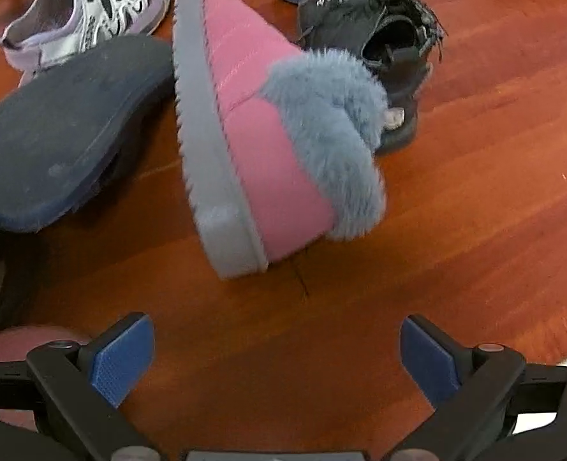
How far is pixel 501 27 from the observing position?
0.361 metres

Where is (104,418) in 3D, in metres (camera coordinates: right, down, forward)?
(-0.028, 0.030, 0.066)

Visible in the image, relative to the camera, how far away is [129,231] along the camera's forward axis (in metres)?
0.290

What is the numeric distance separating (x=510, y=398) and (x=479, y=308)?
0.188m

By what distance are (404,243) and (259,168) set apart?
105 mm

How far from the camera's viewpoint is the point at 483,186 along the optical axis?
289mm

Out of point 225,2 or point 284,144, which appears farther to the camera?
point 225,2

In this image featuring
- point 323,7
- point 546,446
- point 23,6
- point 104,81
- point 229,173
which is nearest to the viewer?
point 546,446

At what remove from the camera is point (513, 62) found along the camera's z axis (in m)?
0.340

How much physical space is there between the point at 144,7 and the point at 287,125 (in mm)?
224

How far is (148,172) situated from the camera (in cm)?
30.9

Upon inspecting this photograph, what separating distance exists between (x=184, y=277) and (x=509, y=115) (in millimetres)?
255

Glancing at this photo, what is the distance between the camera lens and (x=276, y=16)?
1.232ft

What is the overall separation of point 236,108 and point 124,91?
90 mm

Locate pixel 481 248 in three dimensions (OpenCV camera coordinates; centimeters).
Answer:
(12.0, 1.2, 27.0)

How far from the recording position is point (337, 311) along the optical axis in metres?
0.260

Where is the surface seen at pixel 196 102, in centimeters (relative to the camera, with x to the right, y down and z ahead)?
(-4.5, -6.7, 23.9)

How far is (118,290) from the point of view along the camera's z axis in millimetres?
272

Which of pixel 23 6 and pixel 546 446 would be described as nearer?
pixel 546 446

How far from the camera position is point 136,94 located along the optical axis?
11.00 inches

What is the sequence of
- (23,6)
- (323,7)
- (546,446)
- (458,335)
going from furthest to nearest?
(23,6) → (323,7) → (458,335) → (546,446)

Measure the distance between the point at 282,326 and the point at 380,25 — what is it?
7.07 inches

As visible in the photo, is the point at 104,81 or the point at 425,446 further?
the point at 104,81
